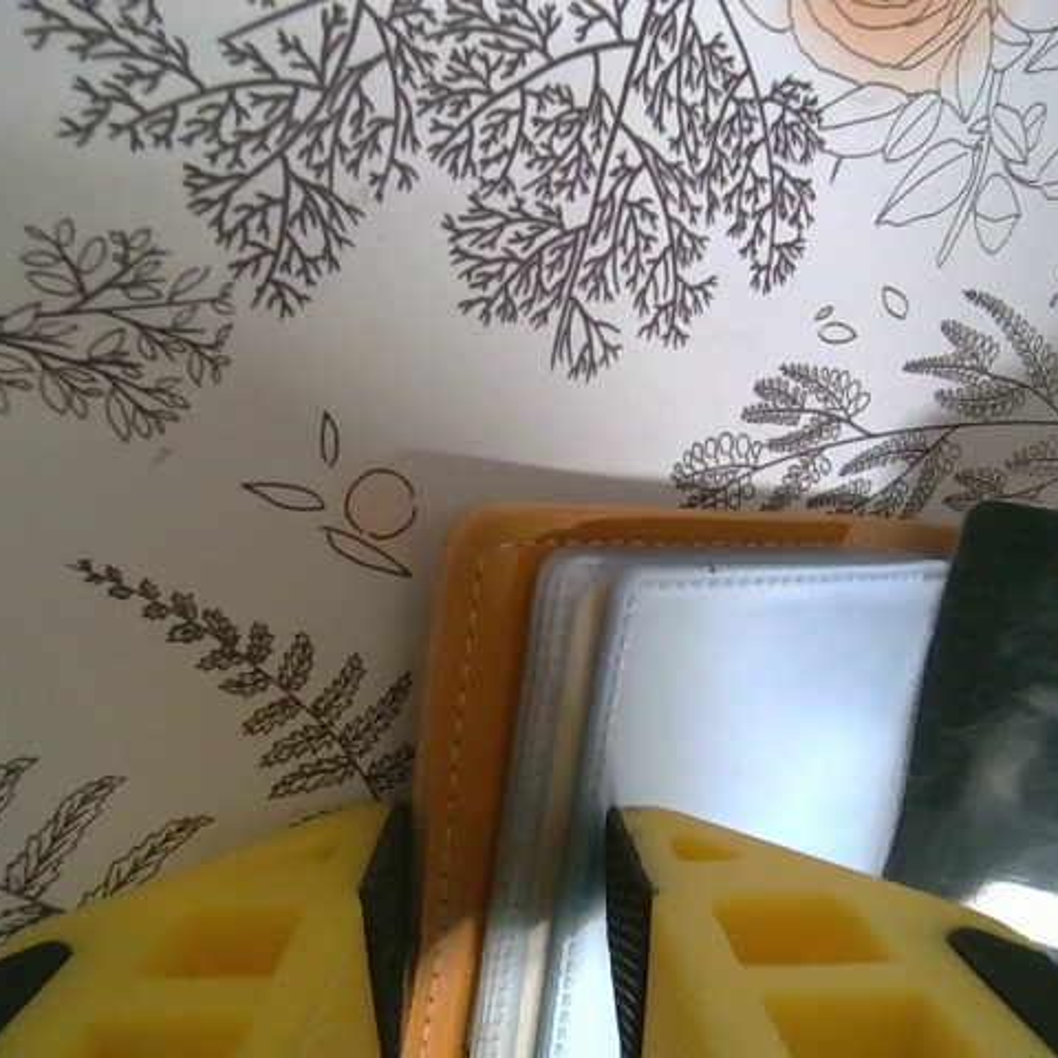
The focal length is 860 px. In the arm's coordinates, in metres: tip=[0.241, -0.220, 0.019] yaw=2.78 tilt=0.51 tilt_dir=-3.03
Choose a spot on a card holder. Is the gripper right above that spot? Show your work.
Card holder: at (450, 728)
Where the gripper would land: (506, 844)
Offset right in the picture ≈ -0.007 m
Offset up in the picture ≈ 0.016 m
Picture right, in the arm's axes = (cos(yaw), sin(yaw)) = (cos(2.78), sin(2.78)) = (-0.935, 0.354)
Picture up, in the arm's axes = (-sin(yaw), cos(yaw)) = (-0.354, -0.935)
Move = offset right × picture right + offset up × picture up = -0.007 × (-0.935, 0.354) + 0.016 × (-0.354, -0.935) = (0.001, -0.017) m
Target = tip + move = (0.241, -0.220) + (0.001, -0.017) = (0.242, -0.237) m
Length of the move = √(0.001² + (-0.017)²) = 0.017 m
Lined up (within 0.02 m)? 0.017 < 0.02, so yes
